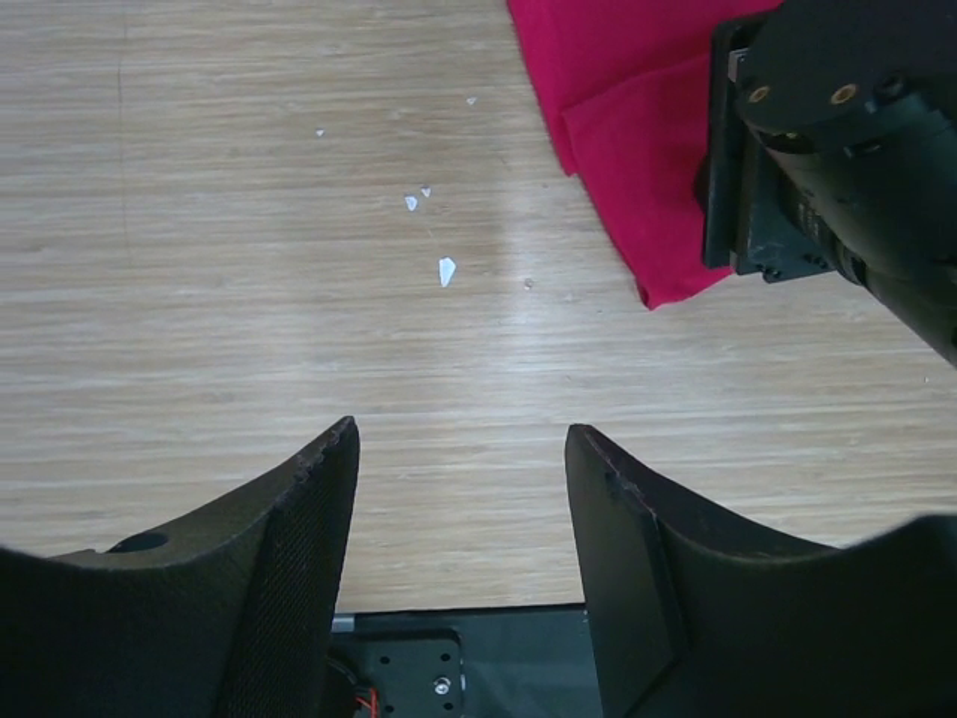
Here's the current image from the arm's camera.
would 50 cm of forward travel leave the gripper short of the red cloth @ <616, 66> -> No
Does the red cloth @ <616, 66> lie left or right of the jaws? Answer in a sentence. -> The lateral correction needed for the red cloth @ <616, 66> is to the right.
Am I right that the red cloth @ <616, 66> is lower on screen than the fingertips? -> No.
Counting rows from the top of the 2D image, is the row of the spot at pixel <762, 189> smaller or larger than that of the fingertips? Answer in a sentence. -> The row number is smaller for the spot at pixel <762, 189>.
